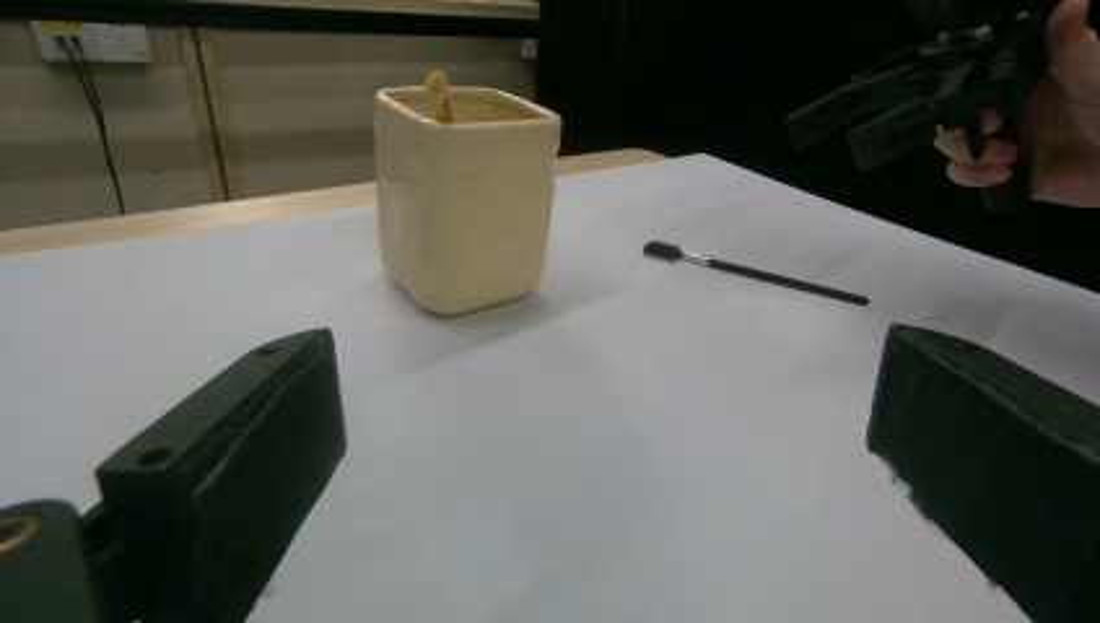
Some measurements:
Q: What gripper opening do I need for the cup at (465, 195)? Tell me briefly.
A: To fit around the cup at (465, 195), the fingers should spread 98mm.
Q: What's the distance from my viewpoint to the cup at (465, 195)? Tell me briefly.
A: The camera is separated from the cup at (465, 195) by 277mm.
